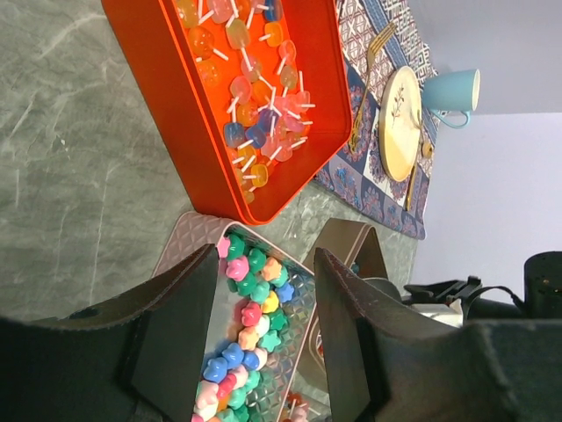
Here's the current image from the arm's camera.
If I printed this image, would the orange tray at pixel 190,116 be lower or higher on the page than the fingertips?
Higher
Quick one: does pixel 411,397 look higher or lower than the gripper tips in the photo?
Lower
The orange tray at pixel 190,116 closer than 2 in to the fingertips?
No
